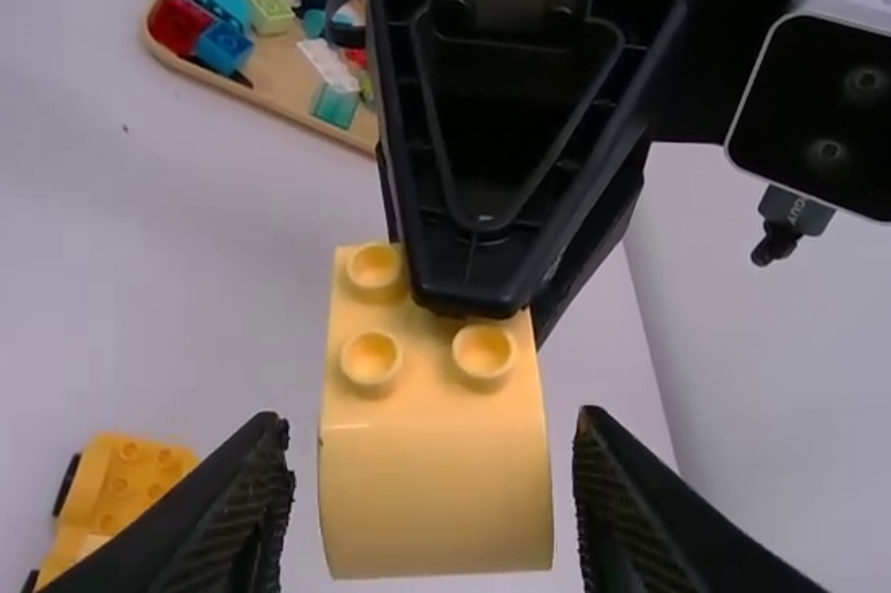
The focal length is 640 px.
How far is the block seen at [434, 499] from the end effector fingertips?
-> 1.0 cm
